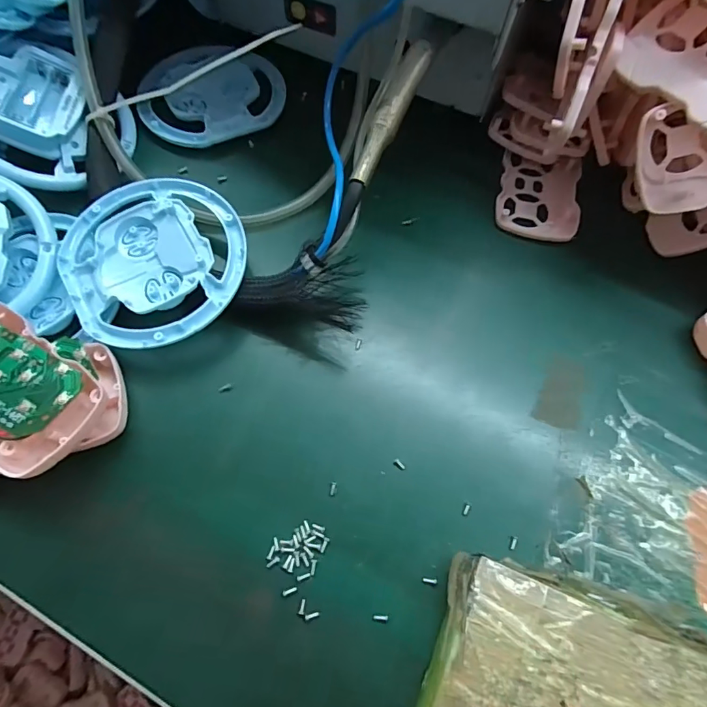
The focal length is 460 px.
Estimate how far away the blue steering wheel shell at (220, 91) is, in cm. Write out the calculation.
Edge pixels: (136, 91), (286, 91)
Physical size ≈ 11.0 cm
Apparent size = 286 - 136 = 150 px
Distance = focal length × physical size / apparent size = 460 × 11.0 / 150 = 33.7 cm
